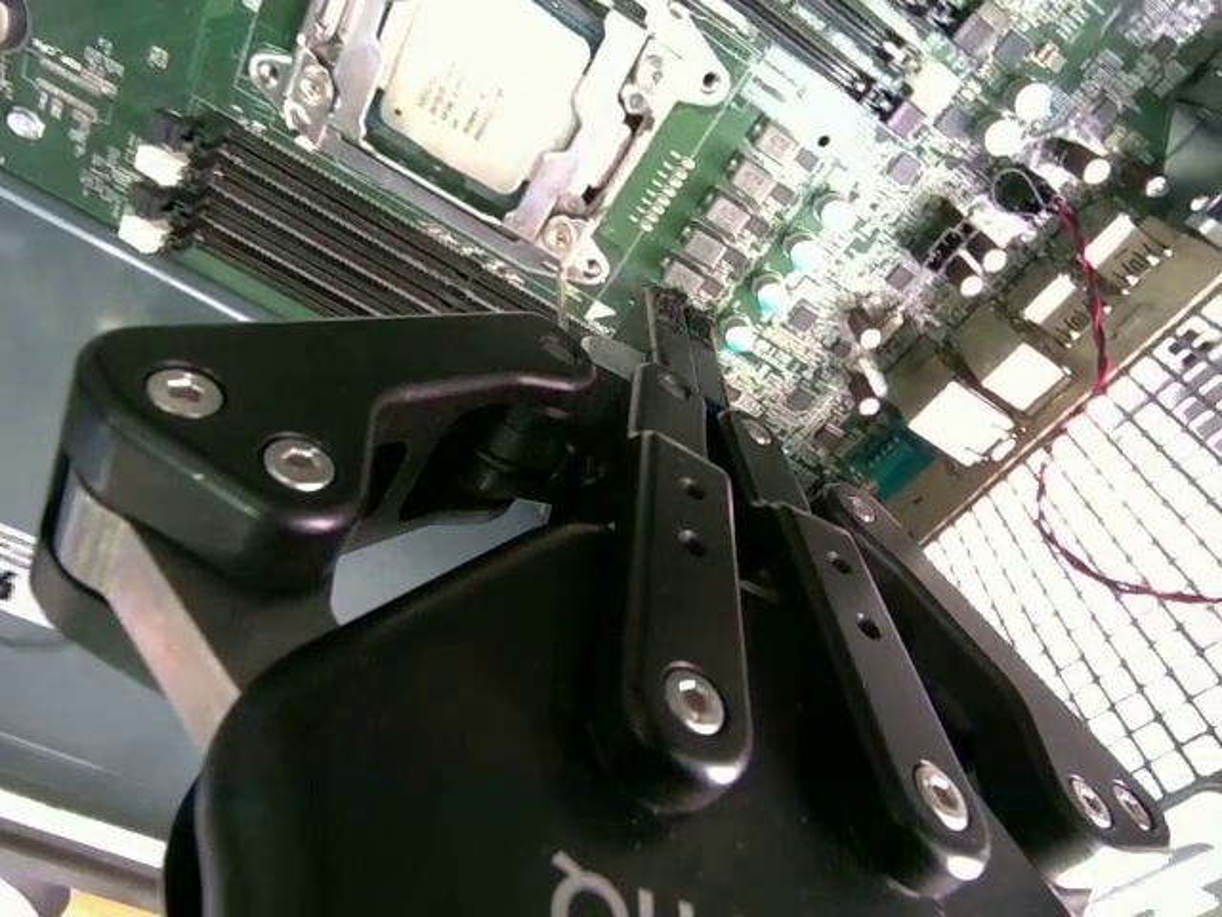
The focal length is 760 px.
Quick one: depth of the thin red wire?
18.1 centimeters

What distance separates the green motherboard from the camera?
19.5 centimeters

